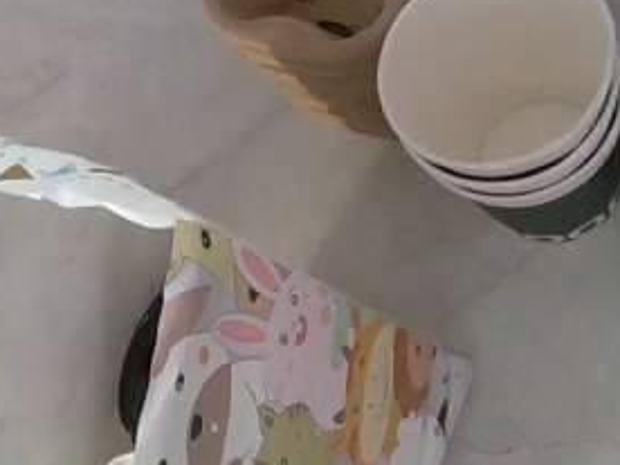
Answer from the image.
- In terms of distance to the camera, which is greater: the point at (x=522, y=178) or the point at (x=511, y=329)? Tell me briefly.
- The point at (x=511, y=329).
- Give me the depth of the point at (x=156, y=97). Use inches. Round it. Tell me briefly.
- About 23 inches from the camera.
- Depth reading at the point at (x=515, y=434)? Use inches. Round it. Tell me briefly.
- About 17 inches from the camera.
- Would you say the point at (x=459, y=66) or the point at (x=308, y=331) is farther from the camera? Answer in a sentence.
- The farther one is the point at (x=459, y=66).
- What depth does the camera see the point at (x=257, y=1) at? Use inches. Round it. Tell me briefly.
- Roughly 17 inches from the viewpoint.
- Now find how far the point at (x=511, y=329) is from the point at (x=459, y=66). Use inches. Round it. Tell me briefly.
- Somewhere around 6 inches.
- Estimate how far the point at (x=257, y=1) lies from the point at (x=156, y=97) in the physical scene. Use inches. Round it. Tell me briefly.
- Somewhere around 7 inches.
